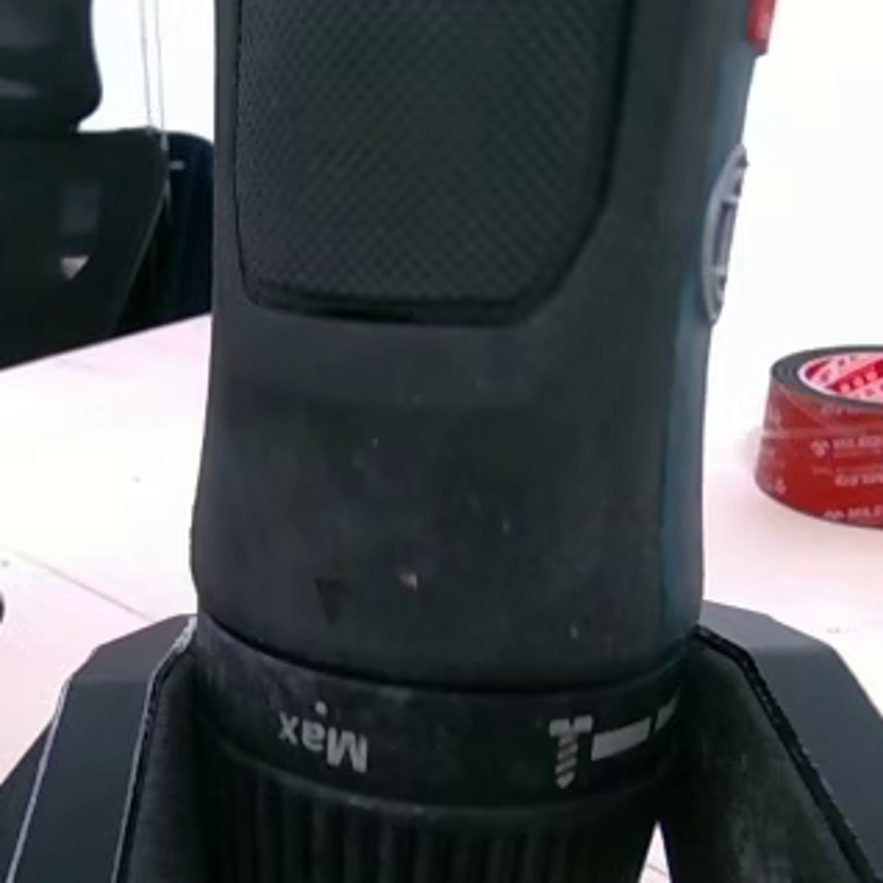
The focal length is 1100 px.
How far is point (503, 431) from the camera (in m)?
0.068
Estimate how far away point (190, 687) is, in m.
0.085
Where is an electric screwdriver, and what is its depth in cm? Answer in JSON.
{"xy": [478, 145], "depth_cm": 6.4}
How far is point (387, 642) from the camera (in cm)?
7.2
